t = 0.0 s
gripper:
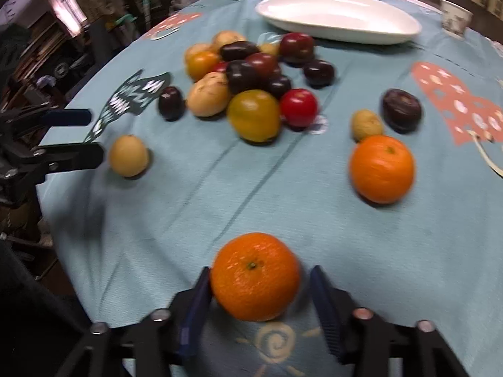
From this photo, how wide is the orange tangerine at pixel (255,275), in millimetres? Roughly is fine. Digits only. 42
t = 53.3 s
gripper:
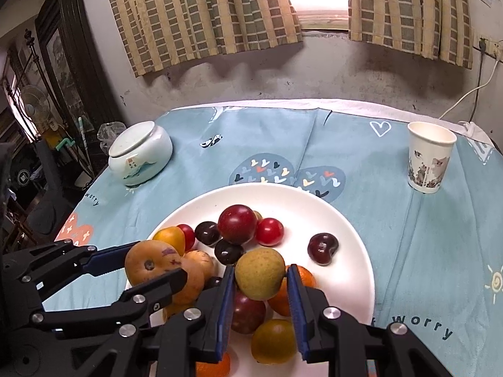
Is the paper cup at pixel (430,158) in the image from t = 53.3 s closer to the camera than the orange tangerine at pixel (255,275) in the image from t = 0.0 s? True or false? False
